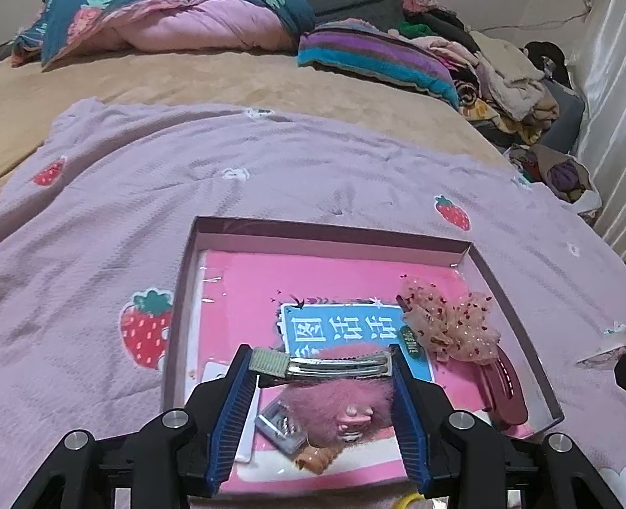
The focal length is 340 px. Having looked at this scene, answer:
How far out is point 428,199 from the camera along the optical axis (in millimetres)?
493

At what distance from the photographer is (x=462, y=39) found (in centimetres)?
143.9

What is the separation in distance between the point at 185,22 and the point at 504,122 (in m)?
1.541

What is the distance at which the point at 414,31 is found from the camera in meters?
1.484

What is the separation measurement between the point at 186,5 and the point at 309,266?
110.3cm

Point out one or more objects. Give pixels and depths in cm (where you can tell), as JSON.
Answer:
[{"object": "purple blanket", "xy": [56, 296], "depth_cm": 23.3}, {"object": "metal hair clip", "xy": [327, 366], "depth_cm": 10.6}, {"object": "tray", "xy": [514, 307]}]

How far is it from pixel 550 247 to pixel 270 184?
46.7 cm

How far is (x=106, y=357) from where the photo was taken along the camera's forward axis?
0.212 metres

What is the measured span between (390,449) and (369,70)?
111.9cm

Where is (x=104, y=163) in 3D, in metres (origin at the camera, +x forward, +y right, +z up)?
(0.377, -0.270, 0.121)

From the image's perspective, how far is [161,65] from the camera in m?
0.823

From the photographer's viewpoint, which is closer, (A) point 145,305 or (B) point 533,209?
(A) point 145,305

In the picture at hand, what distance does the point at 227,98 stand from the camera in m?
0.649

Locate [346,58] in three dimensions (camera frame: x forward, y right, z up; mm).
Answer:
(1002, 108, 646)

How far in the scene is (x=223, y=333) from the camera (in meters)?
0.255

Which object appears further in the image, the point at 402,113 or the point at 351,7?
the point at 351,7

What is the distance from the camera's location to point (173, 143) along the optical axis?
0.437 m

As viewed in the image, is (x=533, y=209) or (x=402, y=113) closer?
(x=533, y=209)
